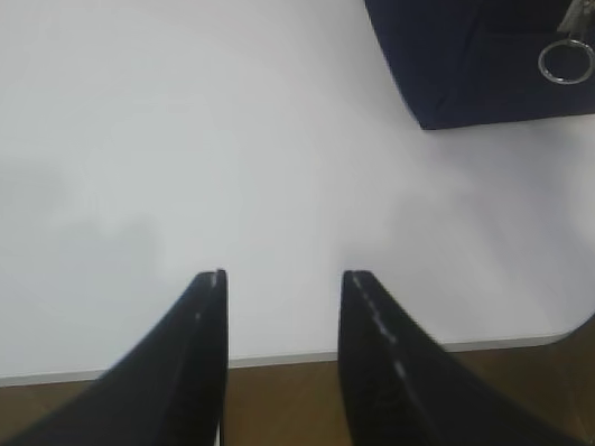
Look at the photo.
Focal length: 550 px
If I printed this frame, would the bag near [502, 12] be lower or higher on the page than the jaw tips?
In the frame, the bag near [502, 12] appears higher than the jaw tips.
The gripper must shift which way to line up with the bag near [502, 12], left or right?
Right for the bag near [502, 12].
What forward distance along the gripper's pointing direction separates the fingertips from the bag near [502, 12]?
The bag near [502, 12] is 23.1 centimetres ahead.
